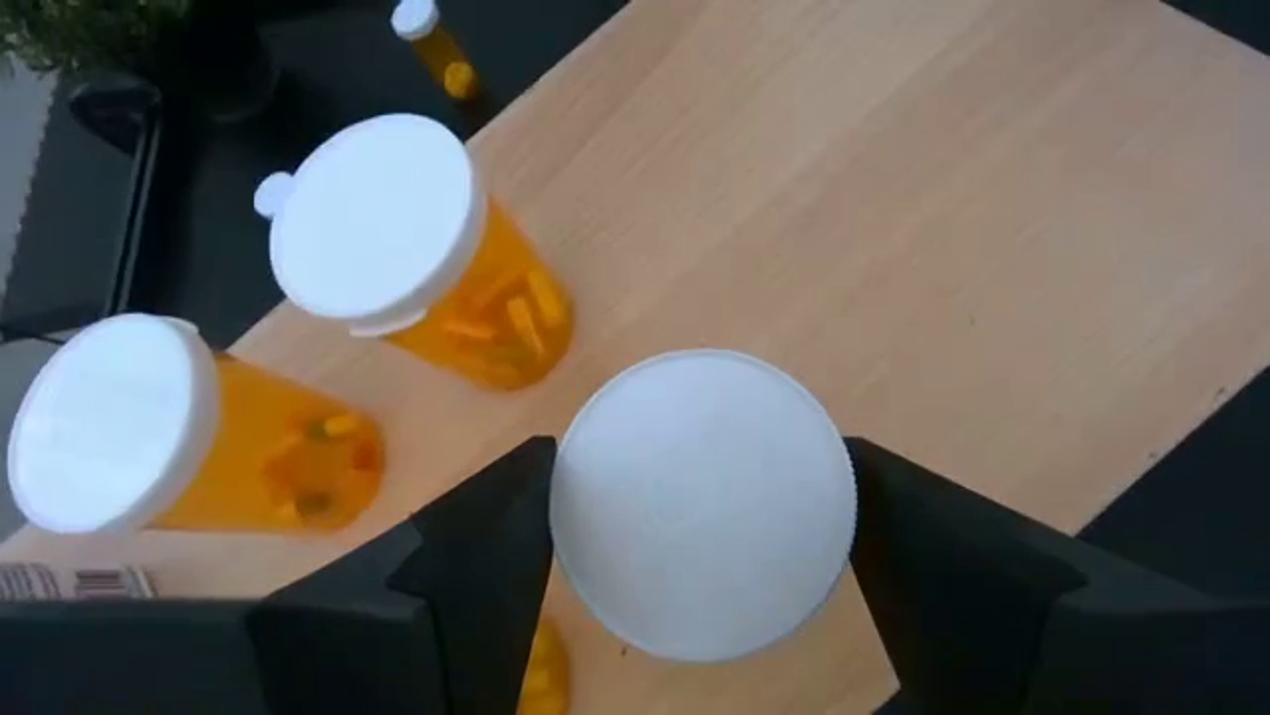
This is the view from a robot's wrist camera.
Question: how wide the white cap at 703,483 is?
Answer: 4.2 centimetres

